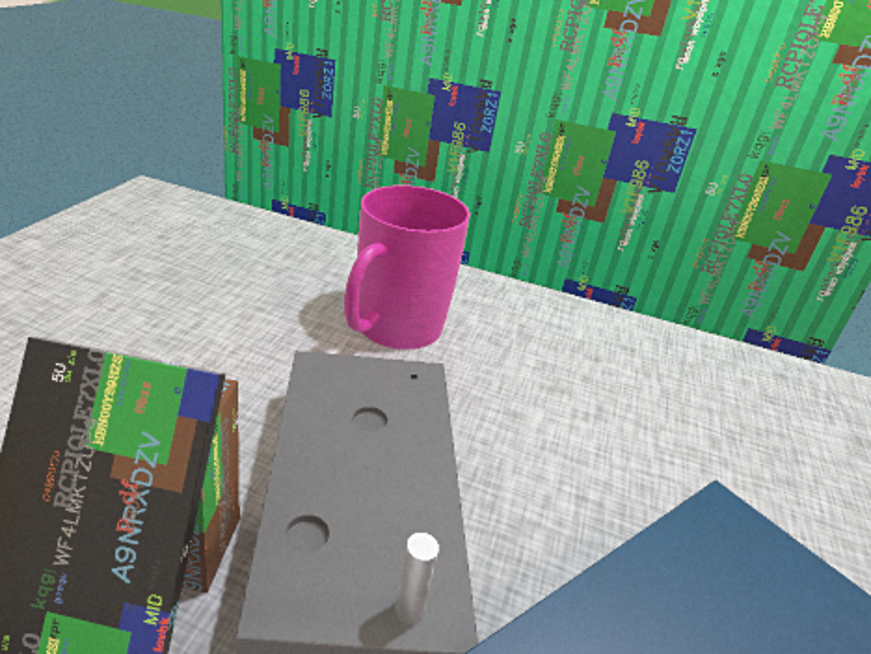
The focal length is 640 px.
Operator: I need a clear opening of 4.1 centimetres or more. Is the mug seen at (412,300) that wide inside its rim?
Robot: Yes
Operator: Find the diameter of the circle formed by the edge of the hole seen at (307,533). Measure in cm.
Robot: 2.1 centimetres
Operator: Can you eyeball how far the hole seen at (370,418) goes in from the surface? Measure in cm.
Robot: 0.4 centimetres
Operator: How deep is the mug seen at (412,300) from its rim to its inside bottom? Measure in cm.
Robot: 10.4 centimetres
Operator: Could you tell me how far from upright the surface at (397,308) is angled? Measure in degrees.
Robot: 3 deg
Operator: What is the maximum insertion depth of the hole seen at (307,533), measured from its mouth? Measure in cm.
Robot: 0.5 centimetres
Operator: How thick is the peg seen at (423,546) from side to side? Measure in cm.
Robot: 1.3 centimetres
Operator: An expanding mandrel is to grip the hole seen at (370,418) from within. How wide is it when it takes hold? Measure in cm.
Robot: 2.1 centimetres
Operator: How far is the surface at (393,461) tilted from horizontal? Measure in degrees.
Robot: 0 deg
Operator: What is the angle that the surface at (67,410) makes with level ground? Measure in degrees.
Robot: 54 deg
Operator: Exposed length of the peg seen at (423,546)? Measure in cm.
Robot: 4.3 centimetres
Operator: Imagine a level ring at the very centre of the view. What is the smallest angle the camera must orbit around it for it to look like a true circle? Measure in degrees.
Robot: 56 deg
